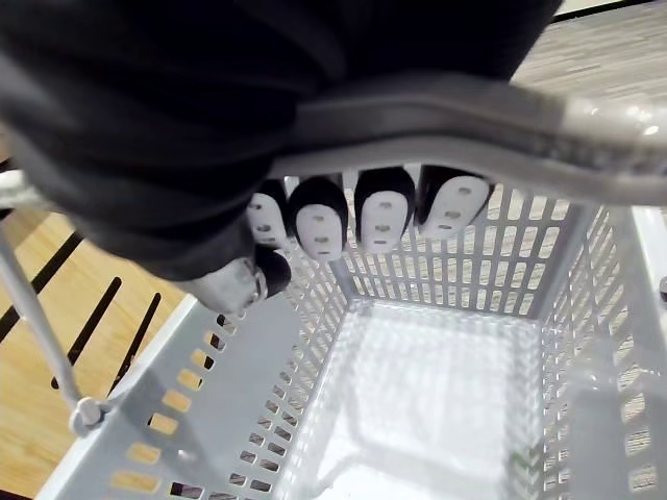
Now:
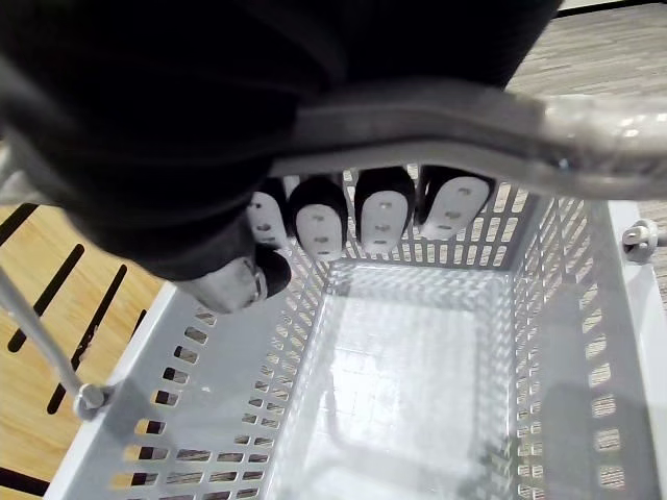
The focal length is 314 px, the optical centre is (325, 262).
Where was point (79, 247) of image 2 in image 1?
[117, 281]
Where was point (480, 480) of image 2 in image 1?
out of view
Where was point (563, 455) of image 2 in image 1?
out of view
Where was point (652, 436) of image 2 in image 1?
out of view
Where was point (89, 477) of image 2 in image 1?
out of view
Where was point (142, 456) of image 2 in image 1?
out of view
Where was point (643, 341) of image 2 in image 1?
out of view
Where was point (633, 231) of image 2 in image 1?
out of view
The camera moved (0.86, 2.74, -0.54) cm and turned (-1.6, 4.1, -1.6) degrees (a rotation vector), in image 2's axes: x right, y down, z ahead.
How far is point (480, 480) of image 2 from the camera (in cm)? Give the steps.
Same point in image 1: out of view, so can't triangulate
Depth ≈ 26.7 cm
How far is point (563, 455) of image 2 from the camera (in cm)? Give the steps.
Same point in image 1: out of view, so can't triangulate
Depth ≈ 16.4 cm
